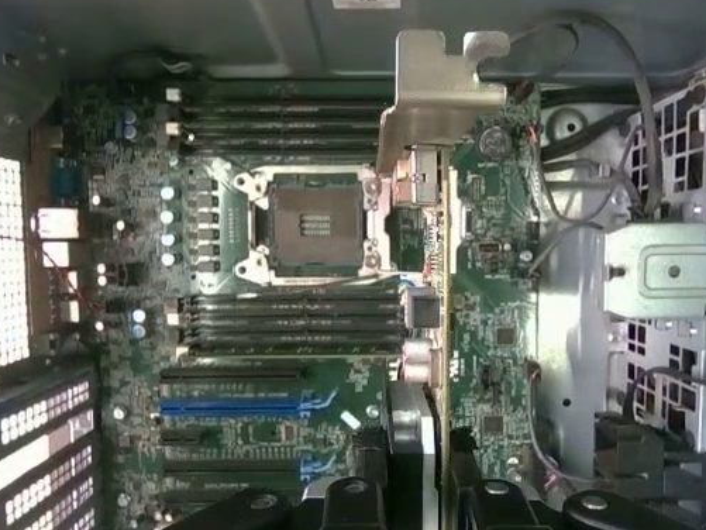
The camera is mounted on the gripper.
Question: I'd like the distance from the camera to the surface at (288, 116). Roughly is fine. Answer in a sentence.
Answer: The depth is 35 centimeters.

Question: I'd like the distance from the camera to the surface at (486, 396). Roughly is fine. Answer in a sentence.
Answer: The depth is 36 centimeters.

Question: I'd like the distance from the camera to the surface at (357, 348). Roughly is fine. Answer in a sentence.
Answer: The depth is 36 centimeters.

Question: I'd like the distance from the camera to the surface at (382, 236). Roughly is fine. Answer in a sentence.
Answer: The depth is 34 centimeters.

Question: I'd like the distance from the camera to the surface at (35, 448). Roughly is fine. Answer in a sentence.
Answer: The depth is 30 centimeters.

Question: I'd like the distance from the camera to the surface at (17, 327). Roughly is fine. Answer in a sentence.
Answer: The depth is 32 centimeters.

